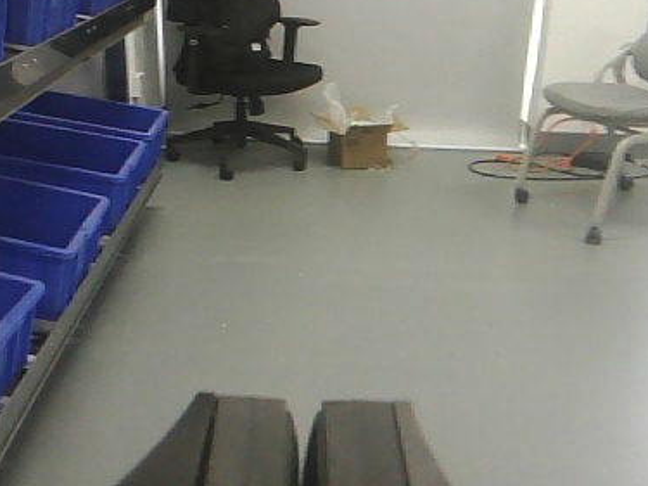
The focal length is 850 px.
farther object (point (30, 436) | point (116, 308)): point (116, 308)
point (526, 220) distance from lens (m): 3.08
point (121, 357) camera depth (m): 2.03
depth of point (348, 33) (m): 3.80
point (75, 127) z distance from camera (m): 2.50
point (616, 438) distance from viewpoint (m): 1.81
